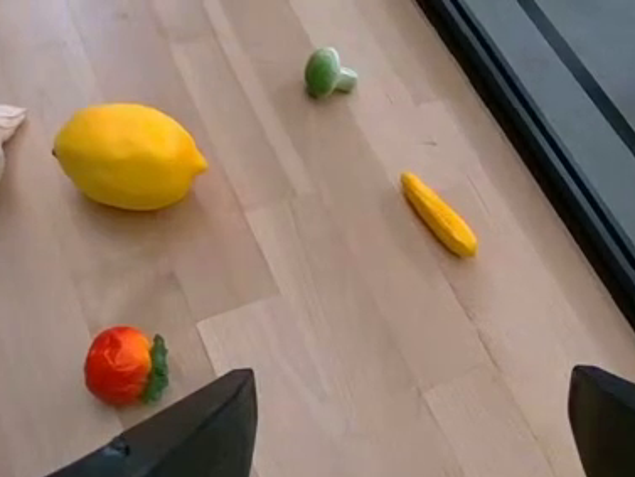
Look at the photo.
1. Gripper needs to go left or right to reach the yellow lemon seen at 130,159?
Left
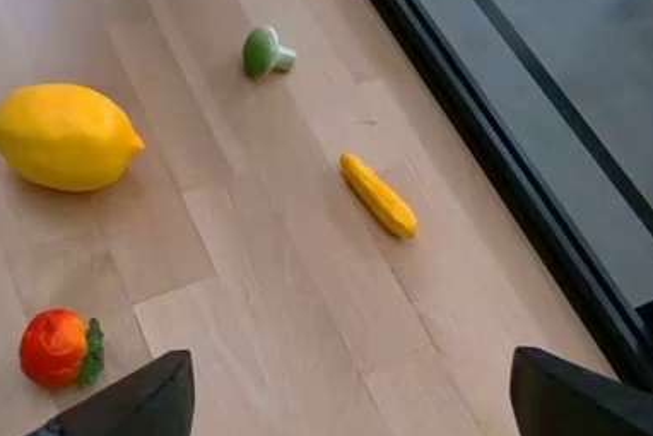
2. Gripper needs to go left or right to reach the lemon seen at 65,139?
Left
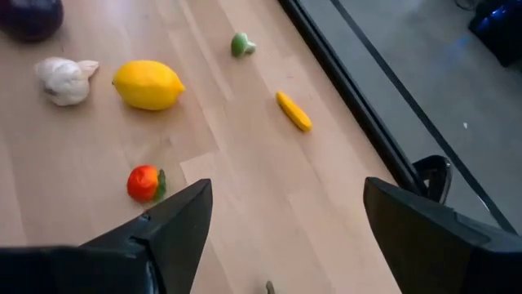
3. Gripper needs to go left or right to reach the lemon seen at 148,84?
Left
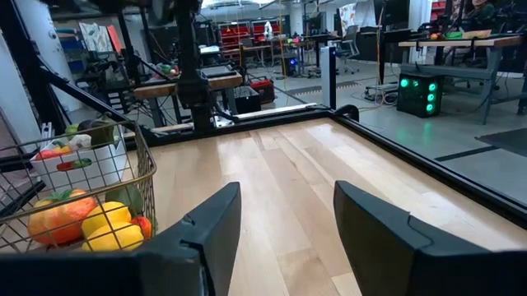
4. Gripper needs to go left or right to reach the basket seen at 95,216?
Left
